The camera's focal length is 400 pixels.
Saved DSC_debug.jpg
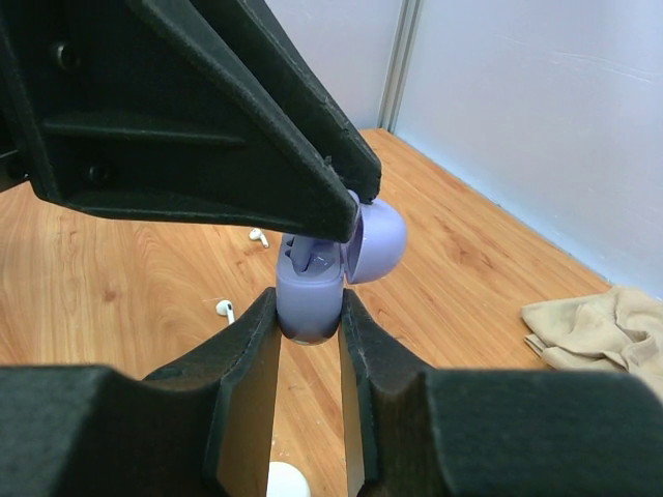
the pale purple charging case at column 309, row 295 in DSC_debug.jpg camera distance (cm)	11
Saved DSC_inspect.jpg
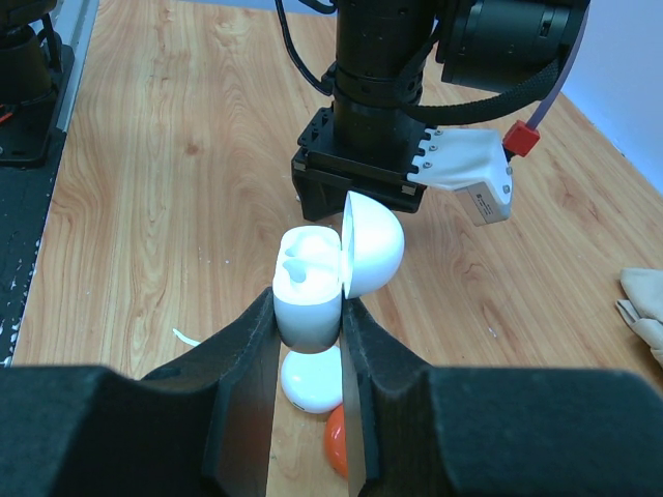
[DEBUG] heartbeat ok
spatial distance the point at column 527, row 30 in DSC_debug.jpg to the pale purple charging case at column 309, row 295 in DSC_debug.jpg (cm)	67
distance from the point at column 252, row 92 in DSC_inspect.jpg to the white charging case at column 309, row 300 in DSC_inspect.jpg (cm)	43
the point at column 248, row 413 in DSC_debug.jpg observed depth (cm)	8
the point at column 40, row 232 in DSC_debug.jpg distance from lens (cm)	48
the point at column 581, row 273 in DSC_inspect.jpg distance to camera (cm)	41
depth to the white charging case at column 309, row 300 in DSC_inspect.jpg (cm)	11
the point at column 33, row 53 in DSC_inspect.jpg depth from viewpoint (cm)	36
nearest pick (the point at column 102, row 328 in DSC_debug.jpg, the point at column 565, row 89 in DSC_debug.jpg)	point at column 102, row 328 in DSC_debug.jpg
